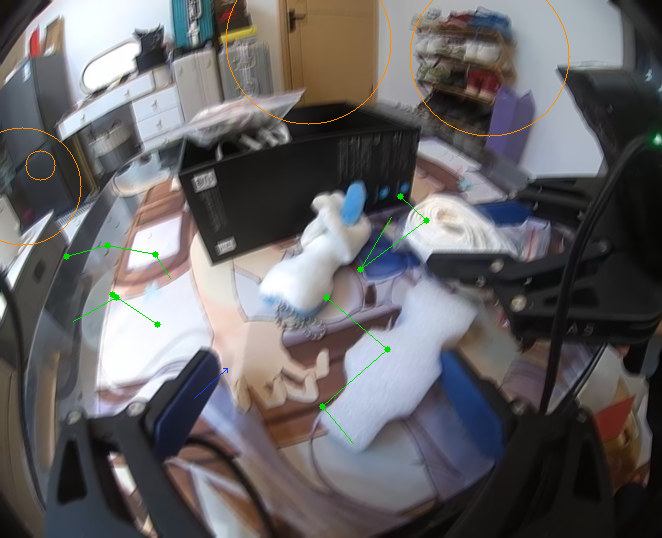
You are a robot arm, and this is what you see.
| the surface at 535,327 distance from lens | 8.3 cm |
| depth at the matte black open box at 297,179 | 16.2 cm |
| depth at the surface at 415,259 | 17.7 cm |
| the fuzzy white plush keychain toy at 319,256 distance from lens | 15.1 cm |
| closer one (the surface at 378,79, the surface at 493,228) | the surface at 493,228 |
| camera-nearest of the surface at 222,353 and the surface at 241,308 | the surface at 222,353 |
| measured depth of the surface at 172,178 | 29.5 cm |
